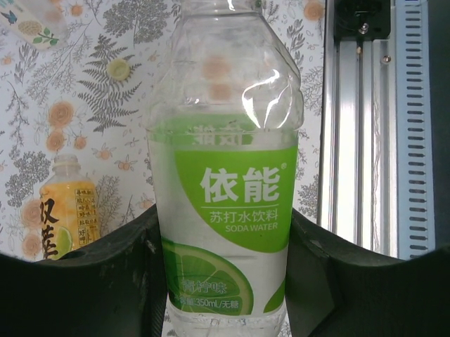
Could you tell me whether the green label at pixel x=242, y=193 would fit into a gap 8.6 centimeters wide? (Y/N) Y.
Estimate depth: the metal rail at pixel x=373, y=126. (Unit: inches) Roughly 13.7 inches.
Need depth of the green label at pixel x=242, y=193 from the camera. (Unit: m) Roughly 0.089 meters.
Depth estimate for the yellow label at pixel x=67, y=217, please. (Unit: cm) Roughly 31.1 centimeters.
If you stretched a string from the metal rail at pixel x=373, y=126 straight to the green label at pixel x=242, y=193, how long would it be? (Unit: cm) Roughly 32.4 centimeters.
